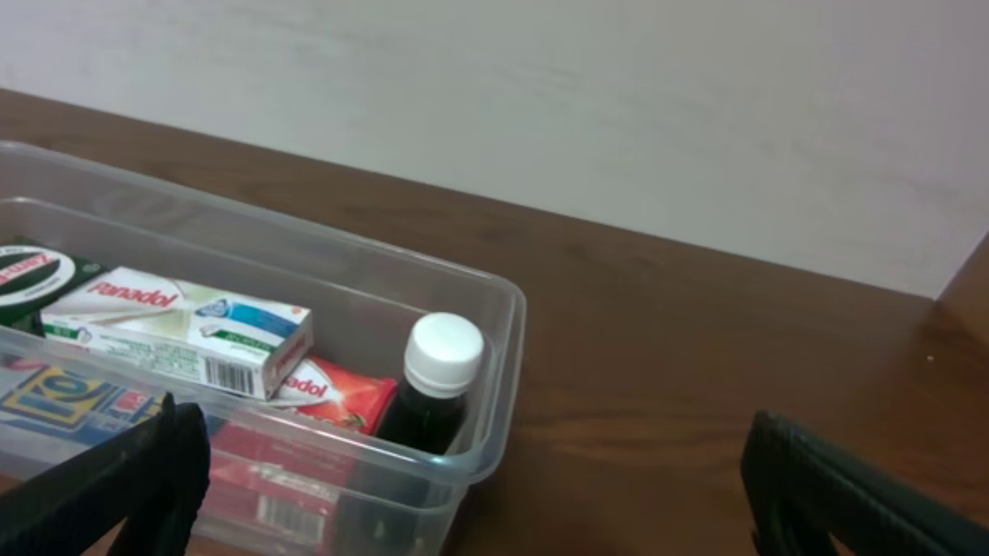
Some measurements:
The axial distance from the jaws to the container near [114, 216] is 22 cm.
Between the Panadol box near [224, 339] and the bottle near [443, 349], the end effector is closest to the bottle.
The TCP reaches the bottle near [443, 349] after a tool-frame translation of 1 cm to the left, 5 cm down and 11 cm forward.
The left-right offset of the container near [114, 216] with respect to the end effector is 21 cm to the left.
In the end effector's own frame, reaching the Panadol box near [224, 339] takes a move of 12 cm to the left, 7 cm down and 15 cm forward.
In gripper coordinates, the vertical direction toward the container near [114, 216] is down.
